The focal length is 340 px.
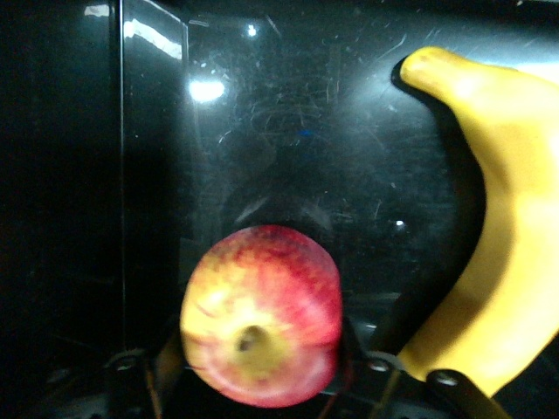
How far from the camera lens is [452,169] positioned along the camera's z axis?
163mm

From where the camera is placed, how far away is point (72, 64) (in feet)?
0.561

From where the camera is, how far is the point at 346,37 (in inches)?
6.04

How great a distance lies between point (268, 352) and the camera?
122 mm

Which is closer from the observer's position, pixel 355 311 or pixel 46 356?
pixel 355 311

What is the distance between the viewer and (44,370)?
225 millimetres

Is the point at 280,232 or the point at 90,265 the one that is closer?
the point at 280,232

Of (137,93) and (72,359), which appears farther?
(72,359)

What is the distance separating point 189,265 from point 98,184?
6.7 centimetres

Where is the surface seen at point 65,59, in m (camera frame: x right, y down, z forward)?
(-0.111, -0.078, 0.171)

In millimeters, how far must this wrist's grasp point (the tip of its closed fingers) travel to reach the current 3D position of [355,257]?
64

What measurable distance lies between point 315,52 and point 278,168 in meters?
0.057

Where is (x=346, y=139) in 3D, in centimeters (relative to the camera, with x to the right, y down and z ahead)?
(3.1, -3.6, 16.5)

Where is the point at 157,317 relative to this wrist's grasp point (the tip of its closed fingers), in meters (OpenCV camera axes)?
(-0.065, 0.001, 0.040)

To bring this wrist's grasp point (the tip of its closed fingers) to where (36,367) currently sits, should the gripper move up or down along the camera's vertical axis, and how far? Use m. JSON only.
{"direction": "down", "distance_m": 0.042}

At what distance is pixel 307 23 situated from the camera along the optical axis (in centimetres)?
15.4

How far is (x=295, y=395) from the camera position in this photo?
0.126 m

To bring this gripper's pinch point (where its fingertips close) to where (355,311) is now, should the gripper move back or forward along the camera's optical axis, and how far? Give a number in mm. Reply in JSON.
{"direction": "forward", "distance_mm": 23}

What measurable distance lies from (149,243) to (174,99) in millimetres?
80

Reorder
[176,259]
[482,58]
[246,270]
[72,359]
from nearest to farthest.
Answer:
[246,270] < [482,58] < [176,259] < [72,359]

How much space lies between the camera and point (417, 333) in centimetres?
18.1

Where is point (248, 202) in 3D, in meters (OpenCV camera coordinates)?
(-0.018, -0.005, 0.179)

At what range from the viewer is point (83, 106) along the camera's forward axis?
176 mm

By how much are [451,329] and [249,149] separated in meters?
0.129

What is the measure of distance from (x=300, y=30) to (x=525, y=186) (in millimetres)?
116

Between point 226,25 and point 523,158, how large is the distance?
0.456 feet

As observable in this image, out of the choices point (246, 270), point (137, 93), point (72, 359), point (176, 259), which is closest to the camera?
point (246, 270)
